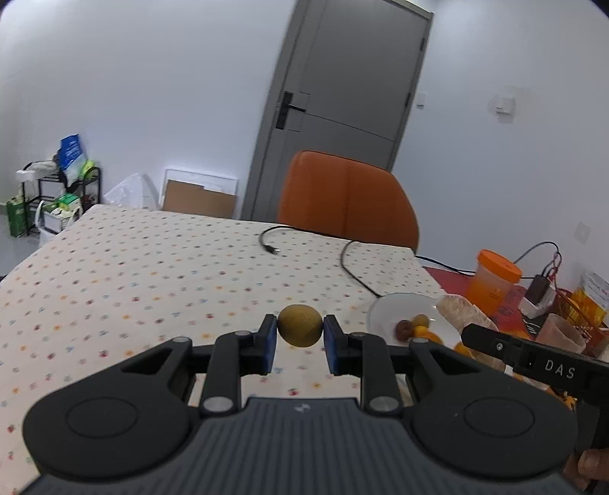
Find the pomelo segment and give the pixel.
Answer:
(462, 312)

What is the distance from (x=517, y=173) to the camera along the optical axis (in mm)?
808

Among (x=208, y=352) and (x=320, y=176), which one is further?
(x=320, y=176)

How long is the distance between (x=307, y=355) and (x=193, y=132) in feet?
5.242

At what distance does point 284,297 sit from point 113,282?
0.219m

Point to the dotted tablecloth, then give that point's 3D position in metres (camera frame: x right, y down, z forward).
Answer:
(152, 274), at (-0.192, 0.025, 0.326)

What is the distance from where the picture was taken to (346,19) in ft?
4.160

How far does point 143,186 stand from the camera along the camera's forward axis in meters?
1.409

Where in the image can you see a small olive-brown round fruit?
(299, 325)

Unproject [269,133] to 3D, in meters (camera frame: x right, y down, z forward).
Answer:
(-0.194, -0.710, 1.552)

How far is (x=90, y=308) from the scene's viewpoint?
0.238m

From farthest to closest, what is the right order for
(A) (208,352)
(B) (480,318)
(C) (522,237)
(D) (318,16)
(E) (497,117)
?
(D) (318,16), (E) (497,117), (C) (522,237), (B) (480,318), (A) (208,352)

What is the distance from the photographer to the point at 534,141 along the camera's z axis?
2.329ft

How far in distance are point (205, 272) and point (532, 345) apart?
36.1 cm

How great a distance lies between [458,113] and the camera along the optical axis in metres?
1.140

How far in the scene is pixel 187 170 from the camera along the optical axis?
157.6cm

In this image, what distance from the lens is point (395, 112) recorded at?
1593mm

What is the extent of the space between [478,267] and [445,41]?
1.570m

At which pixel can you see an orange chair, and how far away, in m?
(346, 198), 0.760 m

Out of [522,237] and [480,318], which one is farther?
[522,237]

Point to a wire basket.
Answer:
[575,311]

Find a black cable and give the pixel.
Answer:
[342, 263]

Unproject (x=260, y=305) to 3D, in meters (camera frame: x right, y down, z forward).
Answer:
(-0.051, 0.061, 0.333)
